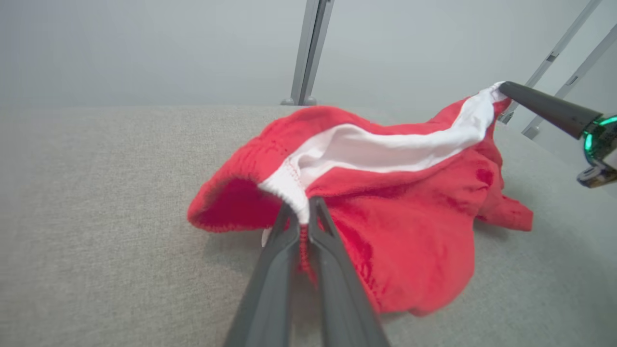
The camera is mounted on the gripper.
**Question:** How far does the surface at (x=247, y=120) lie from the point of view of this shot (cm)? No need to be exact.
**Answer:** 30 cm

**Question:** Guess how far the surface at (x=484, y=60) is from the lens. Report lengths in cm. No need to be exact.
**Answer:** 81 cm

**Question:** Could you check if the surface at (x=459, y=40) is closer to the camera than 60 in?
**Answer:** Yes

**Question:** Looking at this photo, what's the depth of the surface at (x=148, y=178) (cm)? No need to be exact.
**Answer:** 19 cm

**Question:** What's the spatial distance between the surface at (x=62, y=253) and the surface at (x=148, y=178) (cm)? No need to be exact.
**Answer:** 7 cm

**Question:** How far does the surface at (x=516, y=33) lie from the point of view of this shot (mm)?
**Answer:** 769 mm

